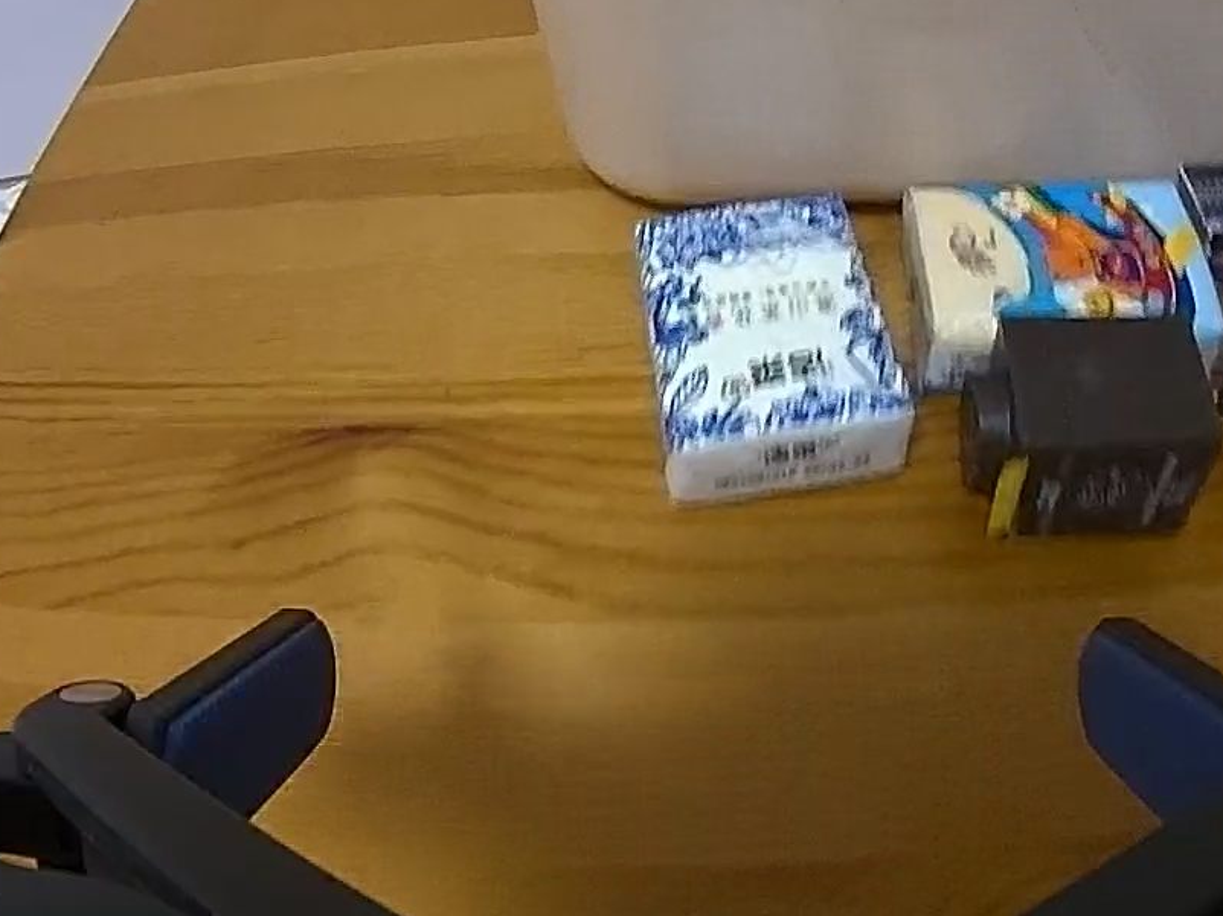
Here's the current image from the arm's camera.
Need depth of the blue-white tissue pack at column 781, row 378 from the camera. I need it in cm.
From where the picture was taken, the blue-white tissue pack at column 781, row 378 is about 21.7 cm away.
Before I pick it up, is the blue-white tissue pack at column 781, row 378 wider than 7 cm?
no
